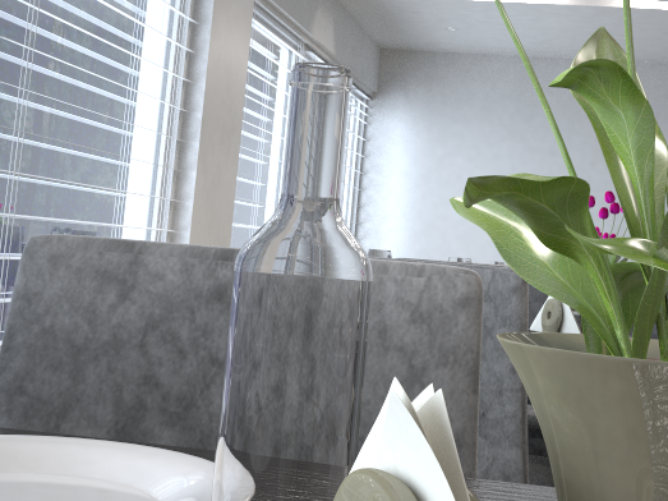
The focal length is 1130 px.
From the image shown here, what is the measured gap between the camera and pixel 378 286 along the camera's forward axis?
89 centimetres

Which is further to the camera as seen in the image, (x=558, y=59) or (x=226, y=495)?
(x=558, y=59)

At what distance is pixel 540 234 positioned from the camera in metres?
0.29

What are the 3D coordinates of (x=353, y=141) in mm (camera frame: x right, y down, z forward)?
(161, -920, 9501)

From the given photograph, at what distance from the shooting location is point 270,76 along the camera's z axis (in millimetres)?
6941

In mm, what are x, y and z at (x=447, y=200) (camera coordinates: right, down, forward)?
(946, -418, 9365)

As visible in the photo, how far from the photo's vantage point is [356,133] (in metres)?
9.49

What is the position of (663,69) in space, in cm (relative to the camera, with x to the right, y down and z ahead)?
(270, -147, 900)

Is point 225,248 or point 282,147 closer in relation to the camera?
point 225,248

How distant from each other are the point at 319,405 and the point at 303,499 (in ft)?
0.11

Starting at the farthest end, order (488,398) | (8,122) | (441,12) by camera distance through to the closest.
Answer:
1. (441,12)
2. (8,122)
3. (488,398)

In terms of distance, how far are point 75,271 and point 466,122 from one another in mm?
8593

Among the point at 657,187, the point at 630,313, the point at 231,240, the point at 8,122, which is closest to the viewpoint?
the point at 657,187

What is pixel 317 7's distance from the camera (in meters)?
7.25

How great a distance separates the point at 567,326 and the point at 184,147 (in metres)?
3.58

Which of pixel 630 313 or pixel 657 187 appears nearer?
pixel 657 187

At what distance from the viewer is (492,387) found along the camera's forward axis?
149 centimetres

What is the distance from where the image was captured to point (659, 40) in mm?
8088

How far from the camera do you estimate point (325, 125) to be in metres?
0.42

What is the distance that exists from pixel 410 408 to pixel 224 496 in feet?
0.48

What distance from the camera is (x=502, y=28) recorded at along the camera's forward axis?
26.9 ft

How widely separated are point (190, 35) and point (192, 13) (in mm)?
103

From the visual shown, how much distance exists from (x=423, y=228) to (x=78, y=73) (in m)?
5.30
